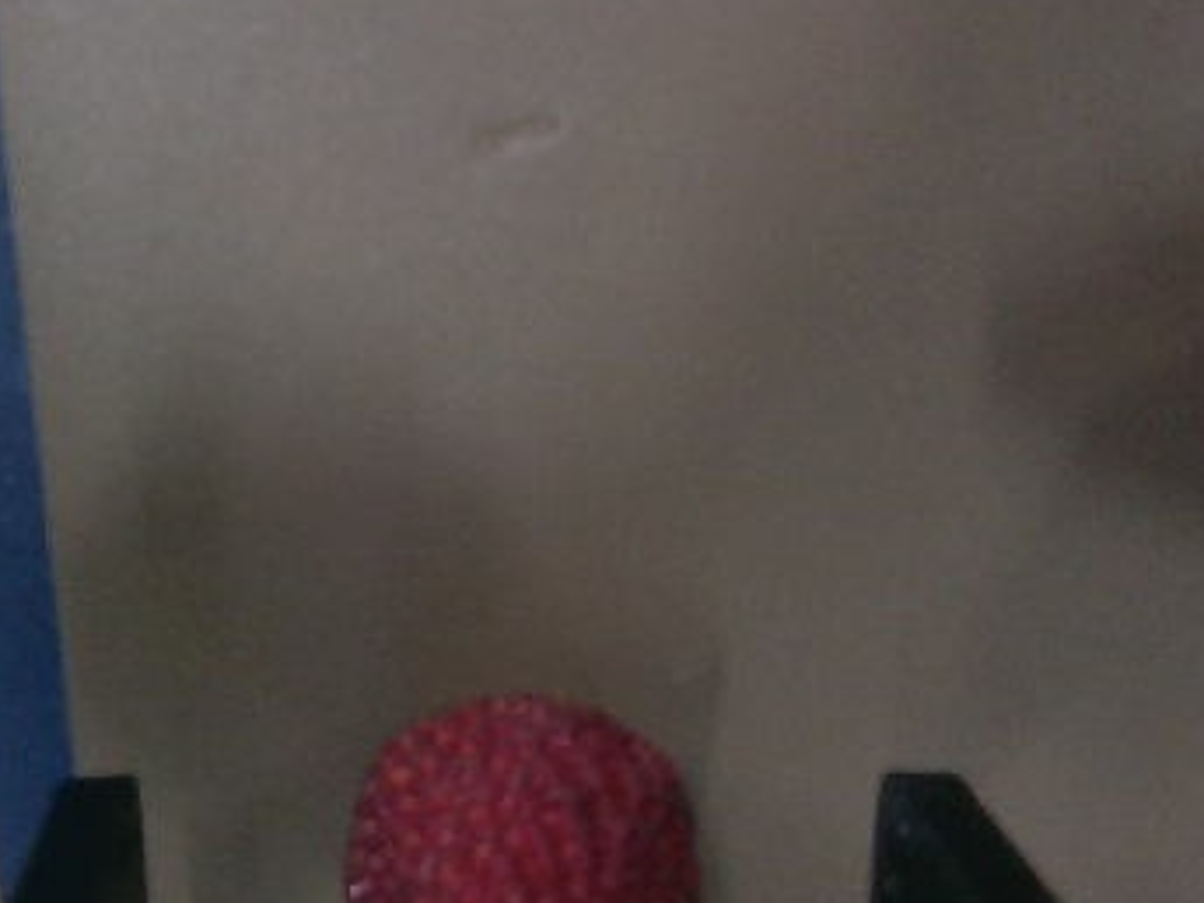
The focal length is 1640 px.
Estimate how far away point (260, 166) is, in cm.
14.3
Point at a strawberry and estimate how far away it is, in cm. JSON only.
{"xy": [523, 866], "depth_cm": 14.5}
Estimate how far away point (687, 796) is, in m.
0.161
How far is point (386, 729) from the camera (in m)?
0.163
